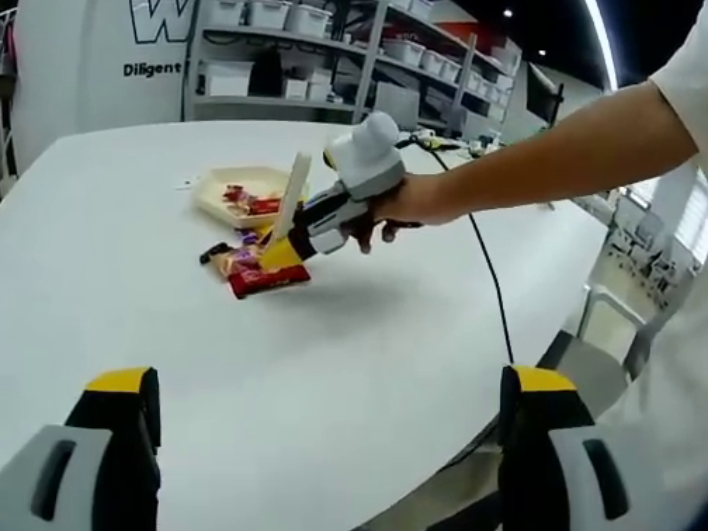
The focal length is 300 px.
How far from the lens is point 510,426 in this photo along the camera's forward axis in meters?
0.079

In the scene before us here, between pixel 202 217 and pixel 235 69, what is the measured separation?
2.046 metres

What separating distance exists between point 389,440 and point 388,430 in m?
0.010

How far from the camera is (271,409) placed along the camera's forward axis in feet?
0.751

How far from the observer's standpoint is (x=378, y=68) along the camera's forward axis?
2733mm

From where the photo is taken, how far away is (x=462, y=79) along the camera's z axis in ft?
9.842

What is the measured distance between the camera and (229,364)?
0.825 ft

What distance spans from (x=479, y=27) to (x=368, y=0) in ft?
8.670

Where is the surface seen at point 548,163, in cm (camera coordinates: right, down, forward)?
(19.9, -9.6, 24.0)

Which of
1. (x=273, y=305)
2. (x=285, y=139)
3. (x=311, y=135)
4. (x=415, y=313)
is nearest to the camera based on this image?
(x=273, y=305)

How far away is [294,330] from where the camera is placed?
1.006 ft

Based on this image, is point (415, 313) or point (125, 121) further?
point (125, 121)

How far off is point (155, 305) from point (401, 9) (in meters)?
3.015

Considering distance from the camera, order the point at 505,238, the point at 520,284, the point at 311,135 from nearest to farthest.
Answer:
the point at 520,284 < the point at 505,238 < the point at 311,135

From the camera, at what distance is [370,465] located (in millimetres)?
207

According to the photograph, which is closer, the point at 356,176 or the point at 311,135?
the point at 356,176

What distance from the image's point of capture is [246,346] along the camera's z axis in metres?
0.274

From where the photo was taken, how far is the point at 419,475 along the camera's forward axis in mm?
206

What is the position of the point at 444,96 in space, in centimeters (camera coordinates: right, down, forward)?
(127.6, -224.6, 342.2)

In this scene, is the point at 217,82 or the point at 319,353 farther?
the point at 217,82

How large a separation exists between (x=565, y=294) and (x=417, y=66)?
9.708ft

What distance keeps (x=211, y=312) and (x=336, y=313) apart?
14.1 cm

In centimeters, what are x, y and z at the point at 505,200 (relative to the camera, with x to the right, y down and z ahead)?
(16.4, -6.7, 28.6)
